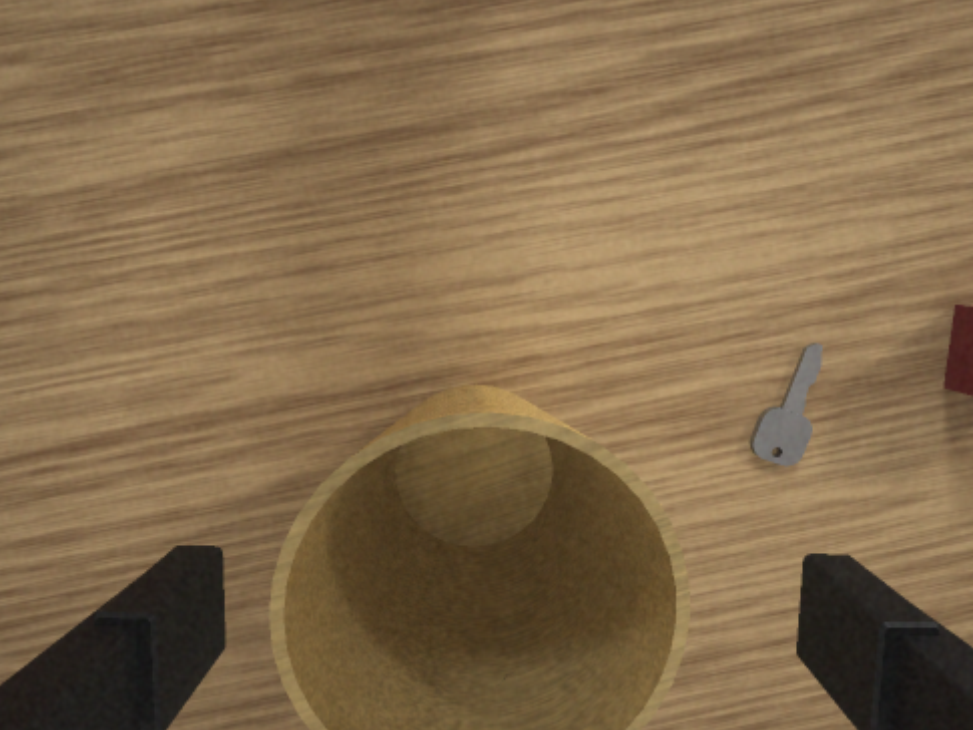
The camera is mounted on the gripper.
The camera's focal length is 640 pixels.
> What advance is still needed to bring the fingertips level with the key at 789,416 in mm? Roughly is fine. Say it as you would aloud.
one hundred thirty-eight millimetres
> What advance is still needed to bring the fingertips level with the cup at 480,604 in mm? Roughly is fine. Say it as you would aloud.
one hundred millimetres
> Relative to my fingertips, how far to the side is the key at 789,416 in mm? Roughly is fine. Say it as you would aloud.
one hundred seven millimetres right
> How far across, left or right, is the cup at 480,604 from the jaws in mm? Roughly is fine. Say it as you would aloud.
seven millimetres left
